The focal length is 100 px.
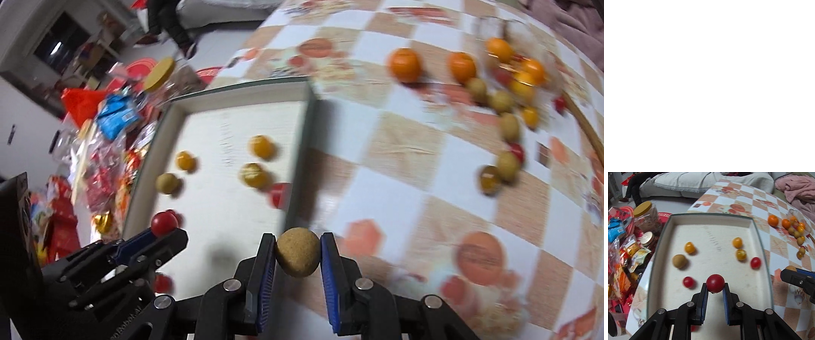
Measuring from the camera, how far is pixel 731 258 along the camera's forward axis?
0.632 ft

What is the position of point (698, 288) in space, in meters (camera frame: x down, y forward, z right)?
(0.057, 0.161, -0.023)

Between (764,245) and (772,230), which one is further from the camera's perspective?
(772,230)

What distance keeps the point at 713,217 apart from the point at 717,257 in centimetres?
10.0

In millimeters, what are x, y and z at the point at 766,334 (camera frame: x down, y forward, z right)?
(56, 43, 39)

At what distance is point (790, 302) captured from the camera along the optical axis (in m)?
0.148

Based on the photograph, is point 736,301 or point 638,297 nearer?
point 736,301

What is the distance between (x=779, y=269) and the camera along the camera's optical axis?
188 mm

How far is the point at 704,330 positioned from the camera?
4.99 inches

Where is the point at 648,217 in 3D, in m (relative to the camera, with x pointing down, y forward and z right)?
(-0.178, 0.347, -0.292)

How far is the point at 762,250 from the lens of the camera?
175mm

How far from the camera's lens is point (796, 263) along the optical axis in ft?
0.645

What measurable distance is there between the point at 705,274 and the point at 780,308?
0.181 metres

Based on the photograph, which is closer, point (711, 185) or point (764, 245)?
point (764, 245)

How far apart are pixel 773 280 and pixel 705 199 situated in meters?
0.333

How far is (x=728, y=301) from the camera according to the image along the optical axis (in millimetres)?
81

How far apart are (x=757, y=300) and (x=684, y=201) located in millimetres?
1440

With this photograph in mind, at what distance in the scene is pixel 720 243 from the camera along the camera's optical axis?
208 millimetres

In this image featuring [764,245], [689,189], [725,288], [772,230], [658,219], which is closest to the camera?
[725,288]

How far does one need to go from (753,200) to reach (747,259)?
0.291 metres

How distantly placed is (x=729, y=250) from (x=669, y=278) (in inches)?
5.32

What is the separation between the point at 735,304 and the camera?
0.247ft

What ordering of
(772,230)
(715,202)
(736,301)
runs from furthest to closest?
(715,202), (772,230), (736,301)
